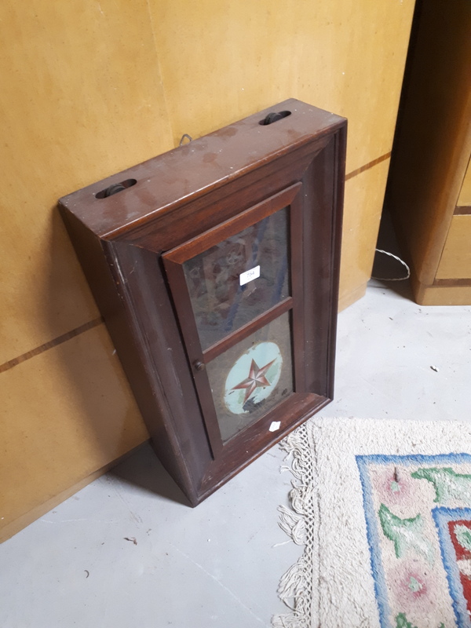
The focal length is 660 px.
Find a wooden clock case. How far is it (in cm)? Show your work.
Position in the image: (194, 224)
Opposite edges: (181, 488), (247, 118)
Size in pixels = √((247 - 181)² + (488 - 118)²) = 376 px
True size ≈ 55.1 cm
Distance from the camera = focal length · true size / size in pixels = 660 · 55.1 / 376 = 96.7 cm
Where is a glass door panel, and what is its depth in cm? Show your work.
Position in the image: (242, 312)
Opposite edges: (217, 454), (254, 206)
Size in pixels = √((254 - 217)² + (454 - 206)²) = 251 px
True size ≈ 39.9 cm
Distance from the camera = focal length · true size / size in pixels = 660 · 39.9 / 251 = 104.9 cm
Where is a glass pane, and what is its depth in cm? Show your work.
Position in the image: (239, 278)
Opposite edges: (198, 333), (288, 212)
Size in pixels = √((288 - 198)² + (333 - 212)²) = 151 px
True size ≈ 23.2 cm
Distance from the camera = focal length · true size / size in pixels = 660 · 23.2 / 151 = 101.4 cm
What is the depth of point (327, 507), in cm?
116.0
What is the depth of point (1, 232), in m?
0.873
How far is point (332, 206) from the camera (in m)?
1.044
